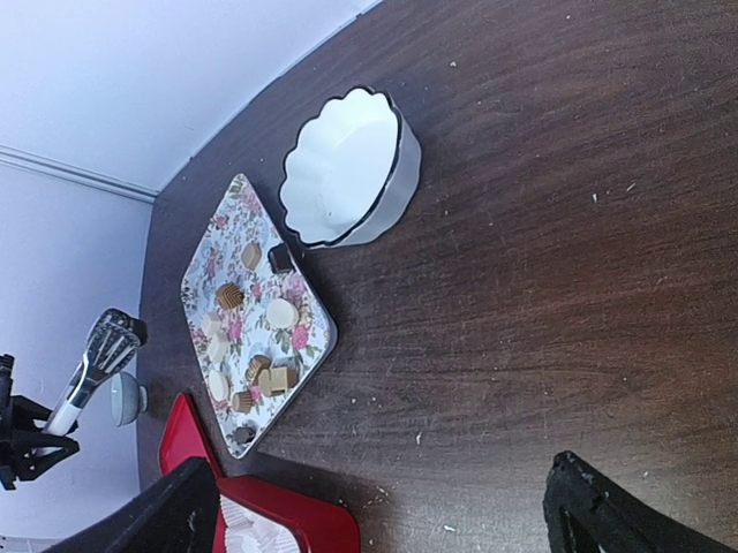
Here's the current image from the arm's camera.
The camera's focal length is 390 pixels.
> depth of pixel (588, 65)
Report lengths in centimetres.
It's about 21.6 centimetres away.
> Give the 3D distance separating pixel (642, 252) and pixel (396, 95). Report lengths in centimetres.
Straight line: 25.2 centimetres.
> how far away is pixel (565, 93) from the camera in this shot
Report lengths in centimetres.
Close to 22.6 centimetres.
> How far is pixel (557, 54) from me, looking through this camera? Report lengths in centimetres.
Roughly 23.3 centimetres from the viewpoint.
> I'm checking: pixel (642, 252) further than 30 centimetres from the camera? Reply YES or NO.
NO.
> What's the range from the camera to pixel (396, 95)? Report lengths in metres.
Approximately 0.335 metres.
